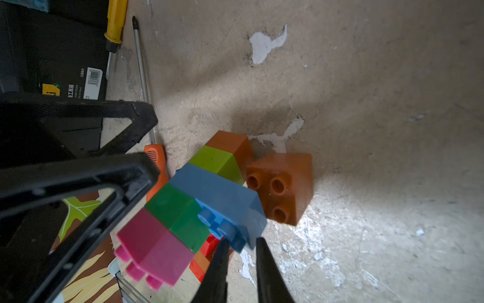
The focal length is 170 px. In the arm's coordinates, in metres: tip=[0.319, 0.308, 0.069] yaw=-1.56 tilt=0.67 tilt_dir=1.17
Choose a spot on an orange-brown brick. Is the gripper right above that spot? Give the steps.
Orange-brown brick: at (279, 175)
Going straight down, the gripper lands at: (242, 247)
Error right in the picture ≈ 0.013 m
Error up in the picture ≈ 0.038 m
Picture right, in the arm's axes = (cos(yaw), sin(yaw)) = (cos(-1.56), sin(-1.56)) = (0.011, -1.000)
Picture up, in the arm's axes = (-sin(yaw), cos(yaw)) = (1.000, 0.011)
Move = error right × picture right + error up × picture up = 0.013 × (0.011, -1.000) + 0.038 × (1.000, 0.011) = (0.038, -0.013) m
Target = tip + move = (0.319, 0.308) + (0.038, -0.013) = (0.357, 0.295) m
Distance to move = √(0.038² + (-0.013)²) = 0.040 m
Lined up (within 0.02 m)? 0.040 ≥ 0.02, so no
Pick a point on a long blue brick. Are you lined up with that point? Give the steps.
Long blue brick: at (232, 211)
Going straight down, the gripper lands at: (242, 247)
Error right in the picture ≈ -0.002 m
Error up in the picture ≈ 0.022 m
Picture right, in the arm's axes = (cos(yaw), sin(yaw)) = (cos(-1.56), sin(-1.56)) = (0.011, -1.000)
Picture up, in the arm's axes = (-sin(yaw), cos(yaw)) = (1.000, 0.011)
Move = error right × picture right + error up × picture up = -0.002 × (0.011, -1.000) + 0.022 × (1.000, 0.011) = (0.022, 0.002) m
Target = tip + move = (0.319, 0.308) + (0.022, 0.002) = (0.341, 0.310) m
Distance to move = √(0.022² + 0.002²) = 0.022 m
Lined up (within 0.02 m)? 0.022 ≥ 0.02, so no
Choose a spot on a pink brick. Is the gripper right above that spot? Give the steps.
Pink brick: at (160, 255)
Going straight down, the gripper lands at: (242, 247)
Error right in the picture ≈ -0.028 m
Error up in the picture ≈ 0.003 m
Picture right, in the arm's axes = (cos(yaw), sin(yaw)) = (cos(-1.56), sin(-1.56)) = (0.011, -1.000)
Picture up, in the arm's axes = (-sin(yaw), cos(yaw)) = (1.000, 0.011)
Move = error right × picture right + error up × picture up = -0.028 × (0.011, -1.000) + 0.003 × (1.000, 0.011) = (0.003, 0.028) m
Target = tip + move = (0.319, 0.308) + (0.003, 0.028) = (0.322, 0.336) m
Distance to move = √(0.003² + 0.028²) = 0.028 m
Lined up (within 0.02 m)? 0.028 ≥ 0.02, so no
